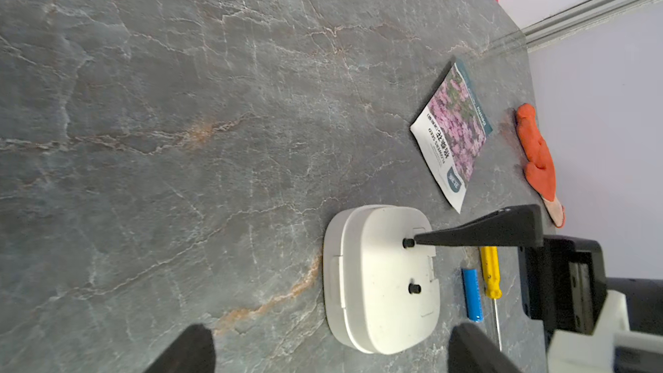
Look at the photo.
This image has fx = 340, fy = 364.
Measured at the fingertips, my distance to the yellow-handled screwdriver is 14 inches.
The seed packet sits 13 inches from the gripper's fingertips.
